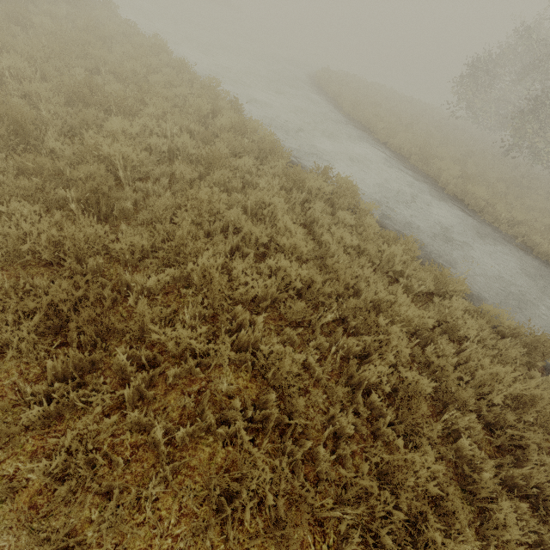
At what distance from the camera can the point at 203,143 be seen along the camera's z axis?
6.67 metres

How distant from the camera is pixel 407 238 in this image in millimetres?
5770

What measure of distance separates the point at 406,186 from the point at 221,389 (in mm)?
10289

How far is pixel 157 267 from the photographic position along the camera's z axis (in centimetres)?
399

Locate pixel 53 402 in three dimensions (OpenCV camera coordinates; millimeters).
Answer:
(-1886, 1088, 2344)

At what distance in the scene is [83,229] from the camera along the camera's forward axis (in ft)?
11.6

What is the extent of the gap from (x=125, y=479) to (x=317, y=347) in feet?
8.38

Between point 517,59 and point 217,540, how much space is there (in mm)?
27264

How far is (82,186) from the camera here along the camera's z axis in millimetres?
3836

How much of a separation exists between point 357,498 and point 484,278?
6.74 metres

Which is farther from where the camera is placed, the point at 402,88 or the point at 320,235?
the point at 402,88

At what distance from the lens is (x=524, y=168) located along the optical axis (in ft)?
60.7

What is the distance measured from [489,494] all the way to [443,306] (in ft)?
10.4

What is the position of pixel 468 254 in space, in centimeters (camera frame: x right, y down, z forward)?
(557, -58, 791)

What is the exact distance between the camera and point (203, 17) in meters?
26.3

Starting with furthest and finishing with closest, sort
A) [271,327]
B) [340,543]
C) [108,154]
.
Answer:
[108,154], [271,327], [340,543]

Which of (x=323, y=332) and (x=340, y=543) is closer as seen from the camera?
(x=340, y=543)

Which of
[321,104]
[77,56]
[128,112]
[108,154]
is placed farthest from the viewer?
[321,104]

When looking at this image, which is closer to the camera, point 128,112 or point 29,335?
point 29,335

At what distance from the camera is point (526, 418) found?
3660 millimetres

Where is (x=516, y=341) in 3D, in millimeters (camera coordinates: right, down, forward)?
(4431, 1224, 5055)

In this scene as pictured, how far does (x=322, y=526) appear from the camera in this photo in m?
2.56
